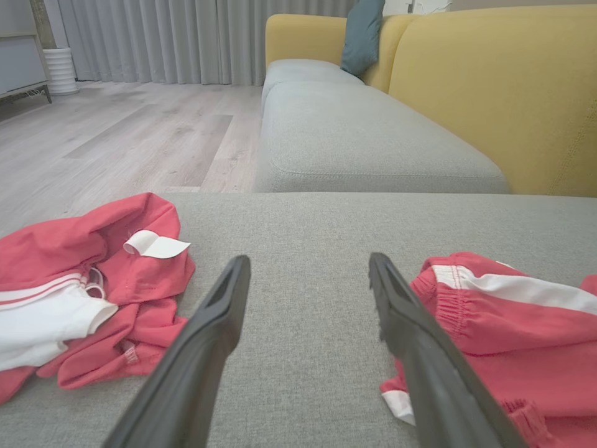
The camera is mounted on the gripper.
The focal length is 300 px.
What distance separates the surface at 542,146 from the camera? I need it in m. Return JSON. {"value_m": 0.628}
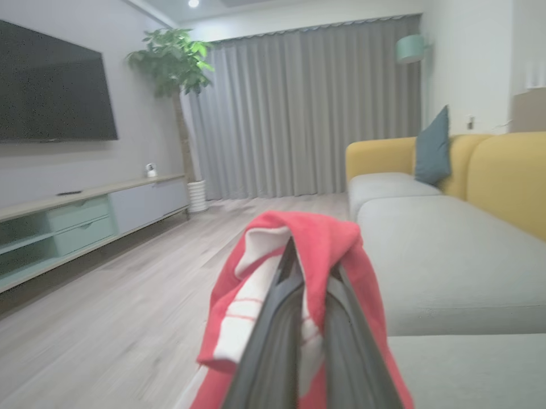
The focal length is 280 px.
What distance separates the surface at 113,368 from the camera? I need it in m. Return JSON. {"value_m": 1.020}
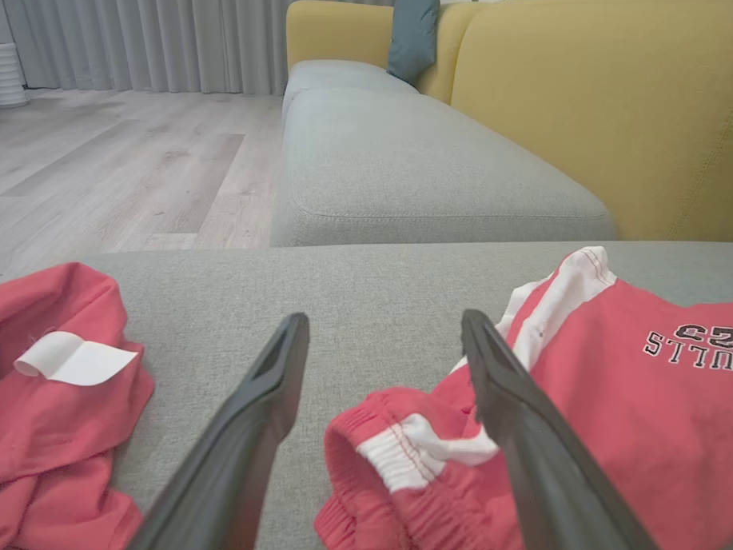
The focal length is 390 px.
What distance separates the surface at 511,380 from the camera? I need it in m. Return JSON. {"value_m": 0.076}
